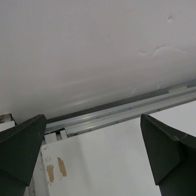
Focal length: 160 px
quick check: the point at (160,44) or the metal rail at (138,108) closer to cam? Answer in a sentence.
The point at (160,44) is closer.
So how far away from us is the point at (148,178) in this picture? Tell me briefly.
Looks like 255 mm.
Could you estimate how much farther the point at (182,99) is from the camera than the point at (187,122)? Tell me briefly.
About 52 mm further away.
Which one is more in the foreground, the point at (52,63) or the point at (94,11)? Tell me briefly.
Going with the point at (94,11).
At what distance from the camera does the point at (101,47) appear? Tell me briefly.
Somewhere near 262 mm.
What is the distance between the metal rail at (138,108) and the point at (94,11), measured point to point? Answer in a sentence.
That's roughly 229 mm.
